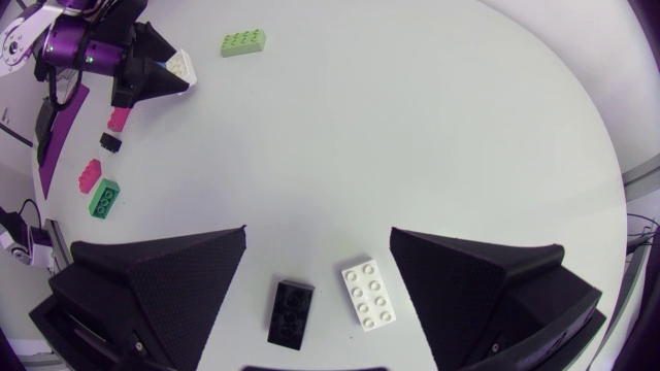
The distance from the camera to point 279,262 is 21 cm.
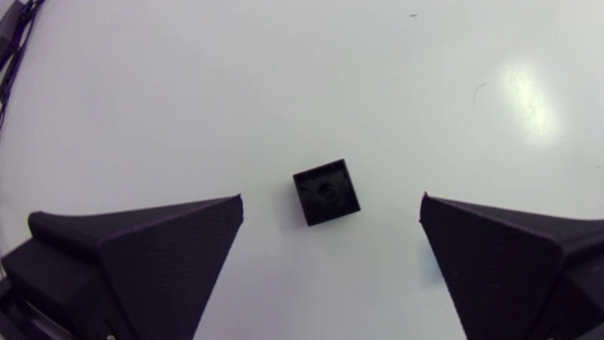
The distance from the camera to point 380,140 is 18 cm.
